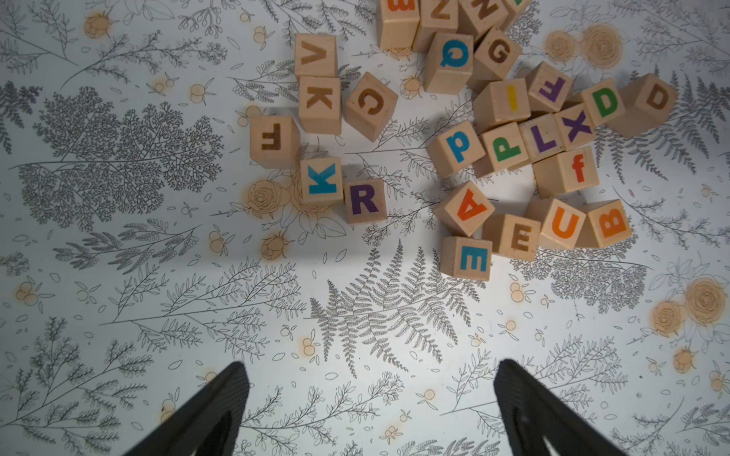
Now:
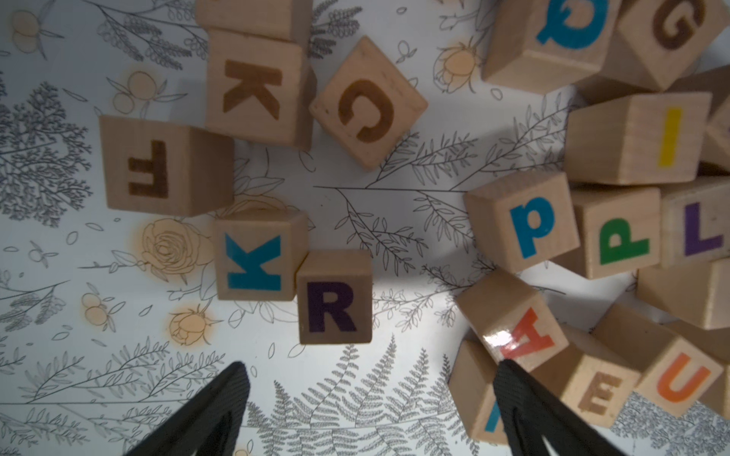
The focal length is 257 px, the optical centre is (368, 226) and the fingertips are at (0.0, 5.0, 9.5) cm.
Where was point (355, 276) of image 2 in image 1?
[373, 180]
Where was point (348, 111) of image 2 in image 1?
[363, 102]
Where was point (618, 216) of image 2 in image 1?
[500, 136]
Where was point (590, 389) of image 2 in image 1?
[514, 235]
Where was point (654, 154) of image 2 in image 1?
[508, 106]
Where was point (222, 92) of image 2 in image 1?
[306, 100]
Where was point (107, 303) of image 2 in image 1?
[224, 237]
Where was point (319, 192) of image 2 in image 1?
[347, 156]
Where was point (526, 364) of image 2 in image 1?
[474, 224]
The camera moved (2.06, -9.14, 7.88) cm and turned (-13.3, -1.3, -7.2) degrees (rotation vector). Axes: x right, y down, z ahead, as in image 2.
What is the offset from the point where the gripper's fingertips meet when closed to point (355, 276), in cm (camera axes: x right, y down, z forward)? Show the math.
In image 1: (373, 180)
Lens distortion: small
With the camera's turn undone = (373, 180) rotated by (13.3, 1.3, 7.2) degrees = (390, 116)
Parallax in y = 116 - 276 = -160 px
Pixels from centre = 116 - 226 = -110 px
Depth = (focal length * move down - pixels from centre * move ahead) / parallax = (257 * (-9.14) - (-110) * 7.88) / (-160) = (-2348.98 - (-866.8)) / (-160) = -1482.18 / (-160) = 9.3 cm
Right of the camera = (x - centre x) * depth / focal length = (355 - 368) * 9.3 / 257 = -0.5 cm
Down from the camera = (y - centre y) * depth / focal length = (276 - 226) * 9.3 / 257 = 1.8 cm
Offset = (right, down, depth) - fingertips = (-0.5, 1.8, 9.3) - (0.0, 5.0, 9.5) = (-0.5, -3.2, -0.2) cm
Would closing now pinch that exact spot? no
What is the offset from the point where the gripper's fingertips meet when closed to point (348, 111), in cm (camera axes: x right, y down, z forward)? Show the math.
In image 1: (363, 102)
Lens distortion: small, but non-square pixels can throw off triangulation
Estimated depth: about 8.7 cm
Right of the camera: about -0.7 cm
Down from the camera: about -3.7 cm
Offset = (right, down, depth) - fingertips = (-0.7, -3.7, 8.7) - (0.0, 5.0, 9.5) = (-0.7, -8.7, -0.8) cm
Would closing now pinch that exact spot? no
